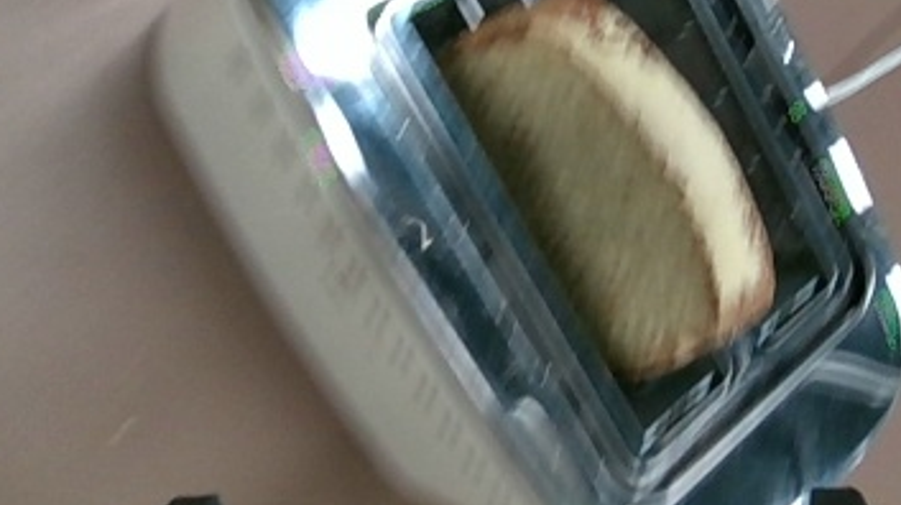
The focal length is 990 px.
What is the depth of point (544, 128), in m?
0.27
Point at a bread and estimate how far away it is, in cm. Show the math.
Location: (613, 182)
Endpoints: (528, 3), (718, 350)
Size in pixels = √((718 - 528)² + (350 - 3)²) = 396 px
Actual size ≈ 10.7 cm
Depth = focal length × actual size / size in pixels = 990 × 10.7 / 396 = 26.8 cm
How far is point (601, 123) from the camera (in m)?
0.26
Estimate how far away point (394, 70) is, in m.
0.25
